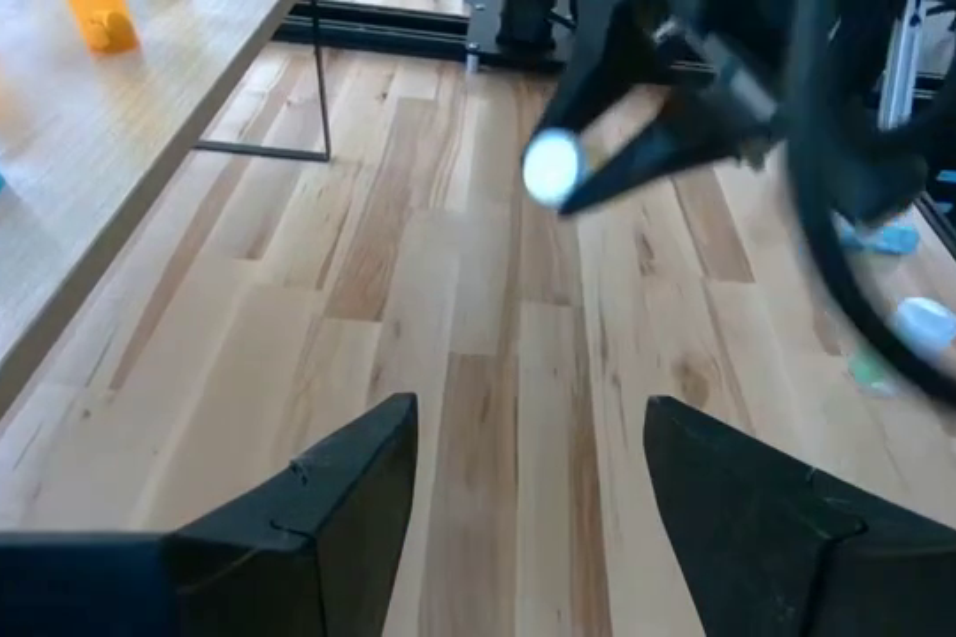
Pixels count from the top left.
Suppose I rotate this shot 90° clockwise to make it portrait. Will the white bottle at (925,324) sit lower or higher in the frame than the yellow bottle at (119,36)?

lower

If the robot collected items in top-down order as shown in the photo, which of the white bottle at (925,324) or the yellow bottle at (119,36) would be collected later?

the white bottle

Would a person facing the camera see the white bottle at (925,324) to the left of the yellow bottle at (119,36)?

yes

